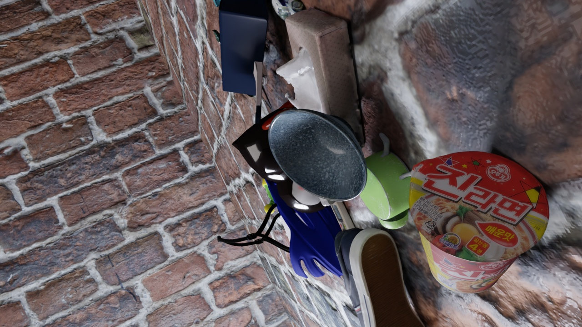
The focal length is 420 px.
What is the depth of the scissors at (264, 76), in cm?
92.1
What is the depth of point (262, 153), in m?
0.65
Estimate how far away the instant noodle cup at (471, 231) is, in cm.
36.4
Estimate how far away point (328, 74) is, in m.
0.51
